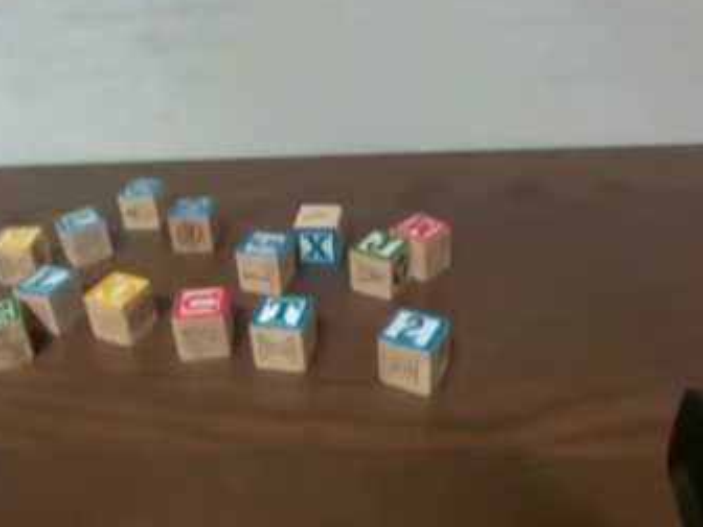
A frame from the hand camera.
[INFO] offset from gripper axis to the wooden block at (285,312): 1.7 cm to the left; 13.6 cm down
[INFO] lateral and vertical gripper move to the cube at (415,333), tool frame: 5.2 cm to the right; 13.2 cm down
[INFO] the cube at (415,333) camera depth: 35.4 cm
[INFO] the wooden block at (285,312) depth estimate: 38.0 cm
